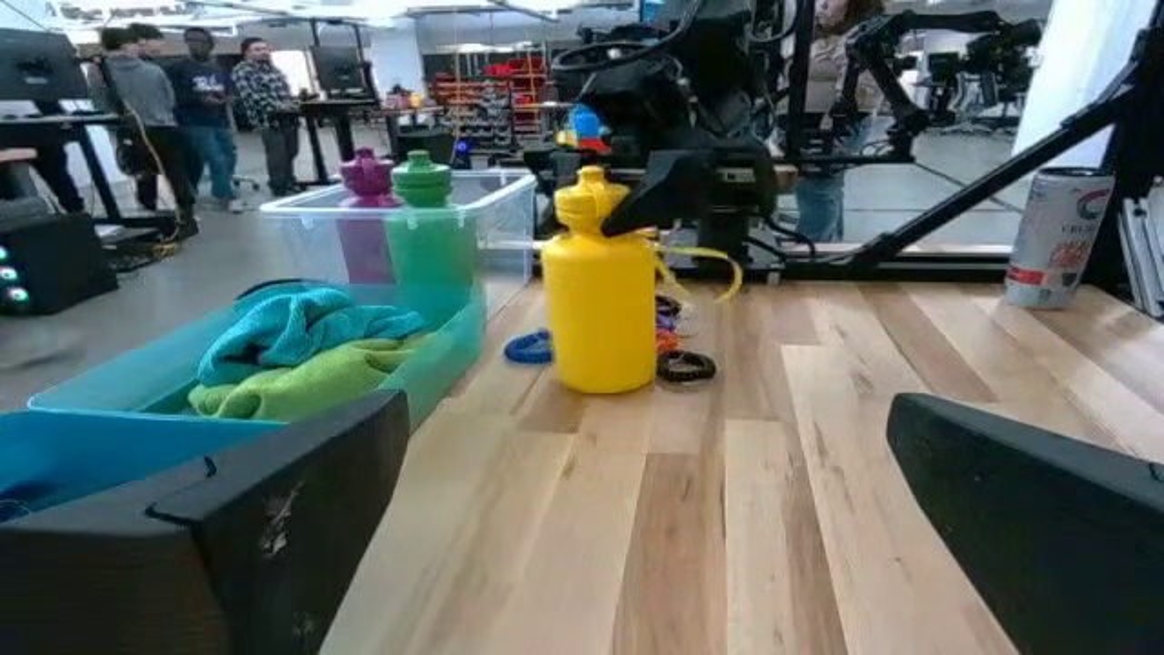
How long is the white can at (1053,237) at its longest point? 5.9 in.
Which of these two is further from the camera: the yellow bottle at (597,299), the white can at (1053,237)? The white can.
